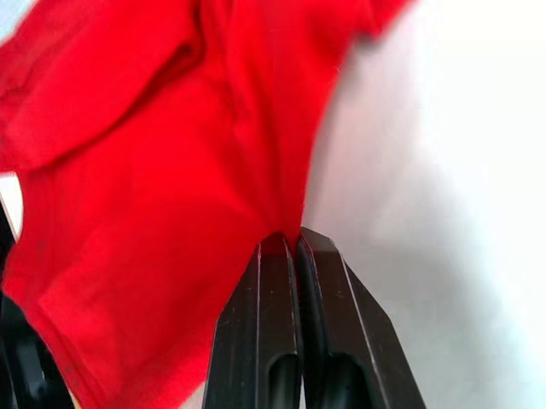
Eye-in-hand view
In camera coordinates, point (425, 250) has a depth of 9.4 centimetres.
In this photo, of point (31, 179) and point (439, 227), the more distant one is point (31, 179).
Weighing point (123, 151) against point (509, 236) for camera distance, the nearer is point (509, 236).
